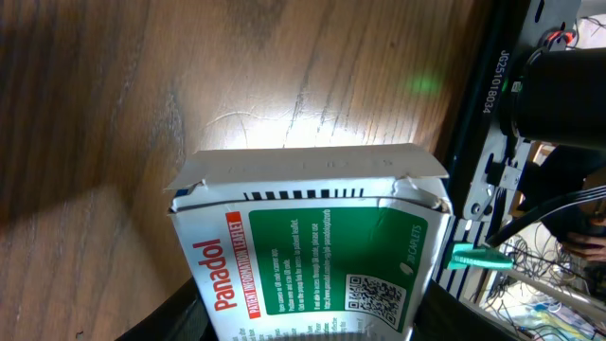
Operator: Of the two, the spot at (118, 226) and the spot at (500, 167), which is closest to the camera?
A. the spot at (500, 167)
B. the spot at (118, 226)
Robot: B
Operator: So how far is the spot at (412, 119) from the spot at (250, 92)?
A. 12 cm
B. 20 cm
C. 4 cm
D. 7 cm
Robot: A
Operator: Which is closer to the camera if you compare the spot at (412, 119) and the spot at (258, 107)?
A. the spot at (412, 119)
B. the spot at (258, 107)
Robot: B
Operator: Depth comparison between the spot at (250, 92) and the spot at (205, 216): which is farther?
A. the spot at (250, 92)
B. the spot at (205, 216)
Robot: A
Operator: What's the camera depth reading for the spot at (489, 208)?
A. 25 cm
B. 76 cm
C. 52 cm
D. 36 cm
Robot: A
